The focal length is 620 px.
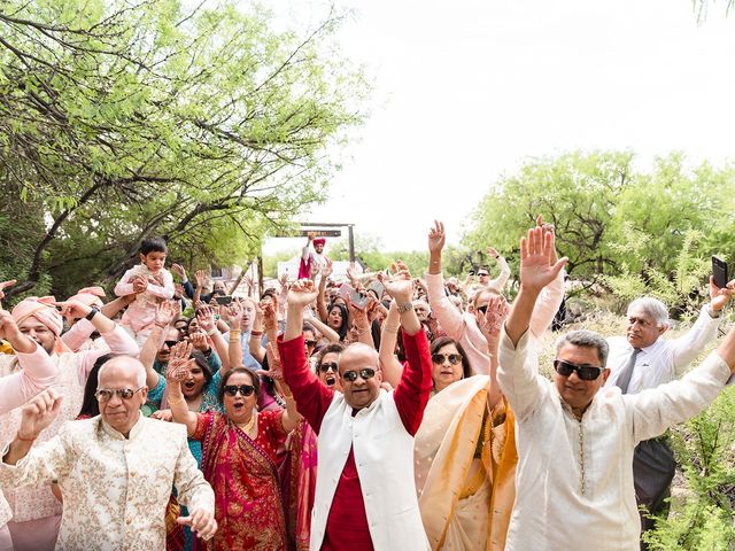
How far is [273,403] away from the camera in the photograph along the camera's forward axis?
13.7 ft

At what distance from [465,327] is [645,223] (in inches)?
857

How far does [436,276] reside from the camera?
4.48 metres

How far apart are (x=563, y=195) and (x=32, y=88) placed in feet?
82.1

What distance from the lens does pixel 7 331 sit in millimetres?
2820

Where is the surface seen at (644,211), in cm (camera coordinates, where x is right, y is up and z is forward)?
(1067, 245, 2380)

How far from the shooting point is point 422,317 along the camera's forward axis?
603cm

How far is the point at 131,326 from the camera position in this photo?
571 cm

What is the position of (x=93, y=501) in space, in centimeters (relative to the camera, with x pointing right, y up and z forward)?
(-119, -98, 269)

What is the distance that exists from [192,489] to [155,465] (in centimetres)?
20

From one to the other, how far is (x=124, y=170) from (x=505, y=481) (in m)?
5.02

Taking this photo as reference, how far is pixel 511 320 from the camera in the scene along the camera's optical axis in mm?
2430

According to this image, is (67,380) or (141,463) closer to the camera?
(141,463)

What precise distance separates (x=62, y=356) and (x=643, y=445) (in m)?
3.76

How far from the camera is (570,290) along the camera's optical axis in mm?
22828

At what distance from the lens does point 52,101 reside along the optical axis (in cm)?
550

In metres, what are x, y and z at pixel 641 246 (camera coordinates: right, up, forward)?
(8.82, 0.94, 19.92)

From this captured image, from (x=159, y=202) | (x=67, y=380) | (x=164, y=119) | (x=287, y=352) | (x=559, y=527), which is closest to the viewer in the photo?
(x=559, y=527)

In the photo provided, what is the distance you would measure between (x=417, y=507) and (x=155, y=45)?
5.11 meters

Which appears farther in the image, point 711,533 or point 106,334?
point 106,334

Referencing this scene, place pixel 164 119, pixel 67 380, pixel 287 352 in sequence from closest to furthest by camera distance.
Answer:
pixel 287 352
pixel 67 380
pixel 164 119

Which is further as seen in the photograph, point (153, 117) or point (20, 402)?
point (153, 117)

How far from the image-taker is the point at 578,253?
86.8 ft
